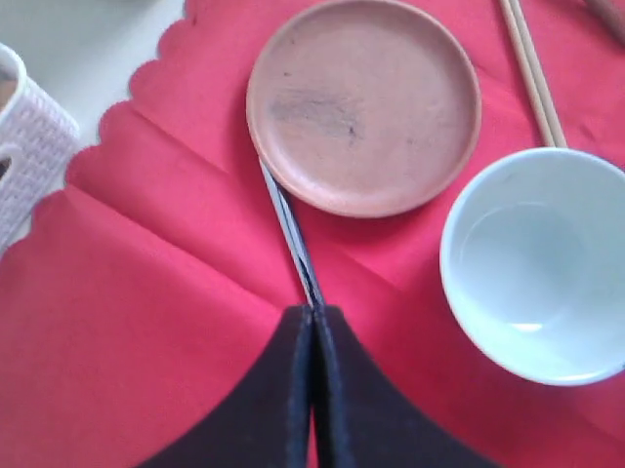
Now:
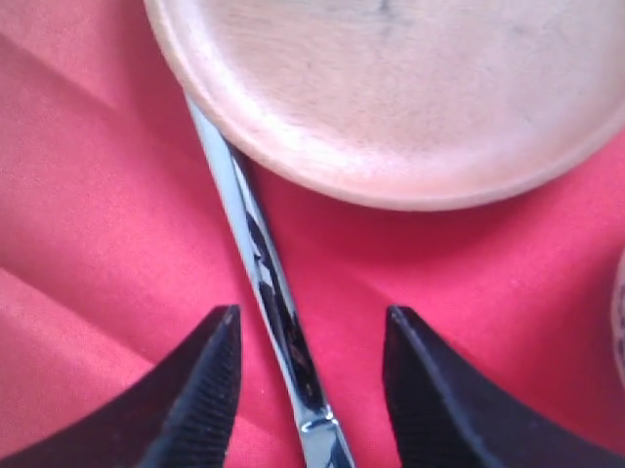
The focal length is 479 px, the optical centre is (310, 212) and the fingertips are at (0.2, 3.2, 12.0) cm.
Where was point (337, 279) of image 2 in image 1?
[330, 250]
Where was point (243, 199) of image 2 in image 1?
[285, 214]
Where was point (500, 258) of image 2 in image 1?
[404, 240]
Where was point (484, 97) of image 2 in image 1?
[395, 170]
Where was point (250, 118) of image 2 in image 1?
[293, 178]
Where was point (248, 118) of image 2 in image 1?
[292, 178]
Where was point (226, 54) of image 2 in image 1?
[282, 150]
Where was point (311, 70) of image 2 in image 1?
[318, 157]
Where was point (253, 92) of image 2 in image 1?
[294, 167]
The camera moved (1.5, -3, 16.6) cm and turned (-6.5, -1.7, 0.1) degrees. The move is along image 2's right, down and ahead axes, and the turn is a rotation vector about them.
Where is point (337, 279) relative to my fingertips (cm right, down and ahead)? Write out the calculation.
Same point in image 1: (330, 250)
Lens distortion: small
With the camera's turn undone = (330, 250) rotated by (6.5, 1.7, -0.1) degrees = (344, 196)
Shift in y = 196 − 279 = -83 px
Pixels from centre = 196 − 212 = -16 px
Depth = (focal length × move down − pixels from centre × move ahead) / shift = (479 × (-3) − (-16) × 16.6) / (-83) = (-1437 − (-265.6)) / (-83) = -1171.4 / (-83) = 14.1 cm
Right of the camera = (x − centre x) × depth / focal length = (337 − 310) × 14.1 / 479 = 0.8 cm
Down from the camera = (y − centre y) × depth / focal length = (279 − 212) × 14.1 / 479 = 2.0 cm
From the fingertips = (right, down, depth) − fingertips = (0.8, 2.0, 14.1) − (0.2, 3.2, 12.0) = (0.6, -1.2, 2.1) cm
Is that point where the fingertips would close? no
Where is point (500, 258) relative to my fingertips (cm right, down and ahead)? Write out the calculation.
Same point in image 1: (404, 240)
Lens distortion: small
With the camera's turn undone = (404, 240) rotated by (6.5, 1.7, -0.1) degrees = (419, 185)
Shift in x = 419 − 500 = -81 px
Pixels from centre = 419 − 310 = 109 px
Depth = (focal length × move right − pixels from centre × move ahead) / shift = (479 × 1.5 − 109 × 16.6) / (-81) = (718.5 − 1809.4) / (-81) = -1090.9 / (-81) = 13.5 cm
Right of the camera = (x − centre x) × depth / focal length = (500 − 310) × 13.5 / 479 = 5.4 cm
Down from the camera = (y − centre y) × depth / focal length = (258 − 212) × 13.5 / 479 = 1.3 cm
From the fingertips = (right, down, depth) − fingertips = (5.4, 1.3, 13.5) − (0.2, 3.2, 12.0) = (5.2, -1.9, 1.5) cm
Is that point where the fingertips would close? no
